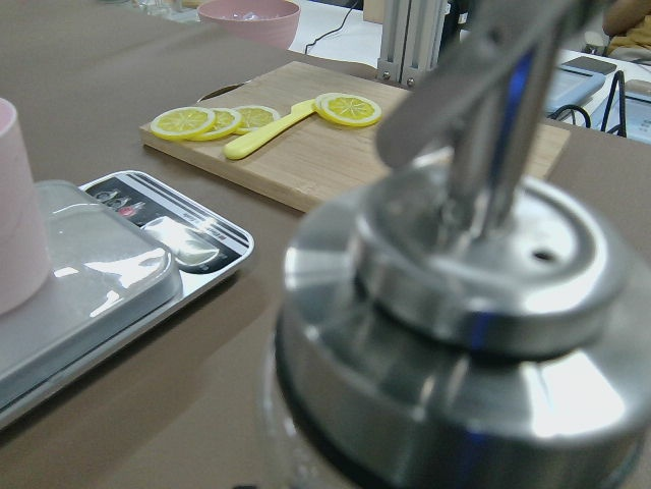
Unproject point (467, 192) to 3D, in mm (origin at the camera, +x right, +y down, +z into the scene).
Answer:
(46, -17, 153)

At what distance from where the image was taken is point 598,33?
157.1cm

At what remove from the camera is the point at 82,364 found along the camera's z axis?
221 millimetres

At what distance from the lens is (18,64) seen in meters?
0.60

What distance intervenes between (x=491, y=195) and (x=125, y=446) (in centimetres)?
18.8

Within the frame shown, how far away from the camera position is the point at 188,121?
41.8 centimetres

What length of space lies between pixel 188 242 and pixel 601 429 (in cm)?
23.2

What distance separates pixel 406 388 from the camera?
0.14m

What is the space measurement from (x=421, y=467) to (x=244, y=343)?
0.455ft

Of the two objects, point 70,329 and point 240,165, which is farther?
point 240,165

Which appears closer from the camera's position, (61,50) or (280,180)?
(280,180)

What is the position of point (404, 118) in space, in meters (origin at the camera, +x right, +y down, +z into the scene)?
(0.024, -0.038, 0.146)

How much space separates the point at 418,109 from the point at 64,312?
7.33 inches

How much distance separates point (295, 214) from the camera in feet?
1.16

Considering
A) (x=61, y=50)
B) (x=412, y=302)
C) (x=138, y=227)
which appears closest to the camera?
(x=412, y=302)

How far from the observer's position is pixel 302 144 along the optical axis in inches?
16.03

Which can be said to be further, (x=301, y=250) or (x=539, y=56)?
(x=301, y=250)

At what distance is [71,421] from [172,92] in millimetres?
411

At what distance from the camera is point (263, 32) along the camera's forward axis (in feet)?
2.80

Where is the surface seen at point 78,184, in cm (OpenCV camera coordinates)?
(-20.0, -4.7, 37.9)

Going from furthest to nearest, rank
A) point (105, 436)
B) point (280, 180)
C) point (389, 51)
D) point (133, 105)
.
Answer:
point (389, 51)
point (133, 105)
point (280, 180)
point (105, 436)

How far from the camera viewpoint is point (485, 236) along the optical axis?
0.16 m

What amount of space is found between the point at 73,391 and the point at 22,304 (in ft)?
0.16
